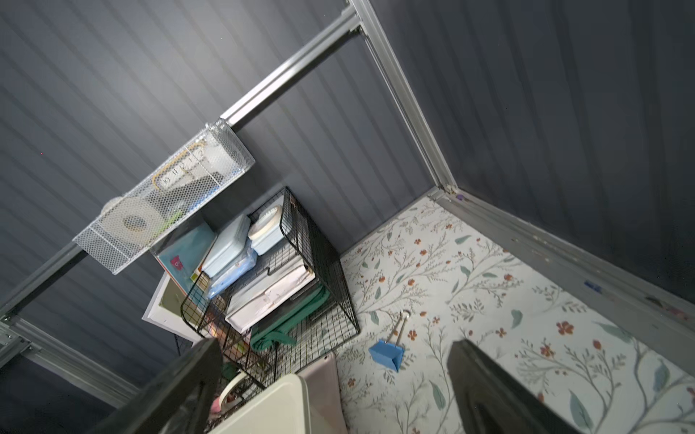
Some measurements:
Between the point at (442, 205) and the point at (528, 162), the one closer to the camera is the point at (528, 162).
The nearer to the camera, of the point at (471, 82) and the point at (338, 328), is the point at (471, 82).
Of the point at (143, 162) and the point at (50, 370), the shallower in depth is the point at (143, 162).
